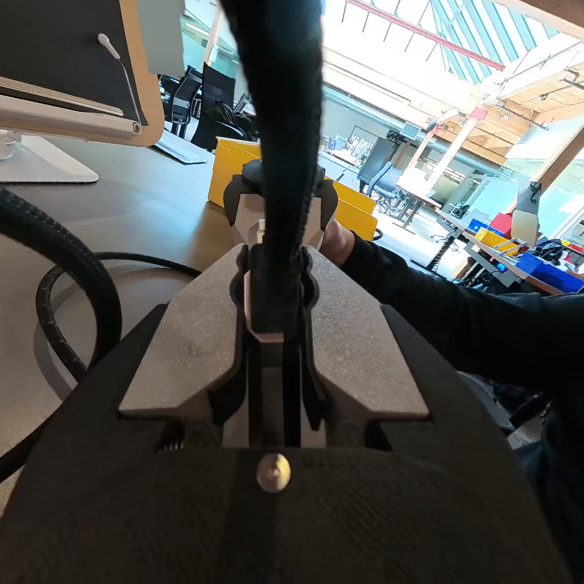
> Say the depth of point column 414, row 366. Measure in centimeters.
Roughly 7.7 centimeters from the viewpoint.
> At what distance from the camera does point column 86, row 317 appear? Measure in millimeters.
The camera is 193 millimeters from point column 86, row 317.
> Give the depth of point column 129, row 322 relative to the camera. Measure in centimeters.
20.5 centimeters, roughly.
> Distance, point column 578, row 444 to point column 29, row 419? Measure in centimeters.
Looks like 47.6 centimeters.
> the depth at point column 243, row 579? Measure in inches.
Estimated at 1.6 inches.
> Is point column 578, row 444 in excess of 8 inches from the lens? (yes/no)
yes
